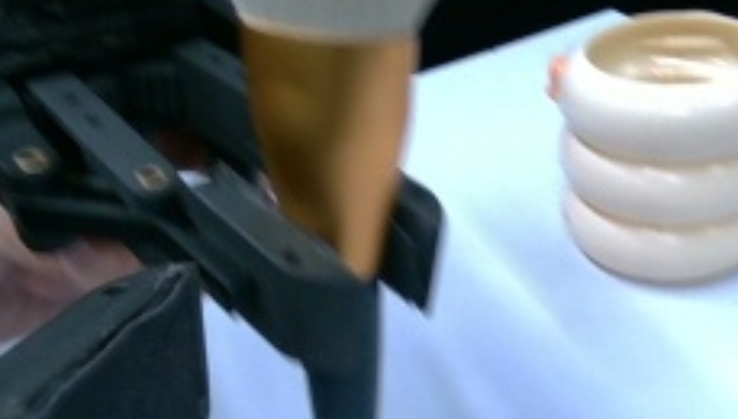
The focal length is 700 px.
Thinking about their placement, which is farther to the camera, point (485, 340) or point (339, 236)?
point (485, 340)

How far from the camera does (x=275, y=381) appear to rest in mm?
316

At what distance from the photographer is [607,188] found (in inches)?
11.52

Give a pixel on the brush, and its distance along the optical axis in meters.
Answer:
[320, 156], 0.123 meters

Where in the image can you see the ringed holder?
[678,146]

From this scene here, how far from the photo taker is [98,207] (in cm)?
14.0

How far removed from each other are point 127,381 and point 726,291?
0.30 metres

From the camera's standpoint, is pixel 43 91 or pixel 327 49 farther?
pixel 43 91

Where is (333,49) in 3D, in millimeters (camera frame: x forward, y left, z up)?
(114, 5, 25)

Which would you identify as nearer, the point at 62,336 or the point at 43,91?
the point at 62,336

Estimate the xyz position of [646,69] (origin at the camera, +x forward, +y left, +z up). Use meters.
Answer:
(0.322, -0.132, 0.067)

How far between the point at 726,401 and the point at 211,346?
23.2 cm

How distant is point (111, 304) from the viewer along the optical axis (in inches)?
2.90

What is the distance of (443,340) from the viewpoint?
0.32 metres

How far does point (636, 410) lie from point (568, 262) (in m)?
0.10

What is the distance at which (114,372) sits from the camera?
0.07 m

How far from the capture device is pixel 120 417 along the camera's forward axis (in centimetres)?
6.8

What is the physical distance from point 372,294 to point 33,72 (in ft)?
0.32

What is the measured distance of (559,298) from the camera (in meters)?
0.32
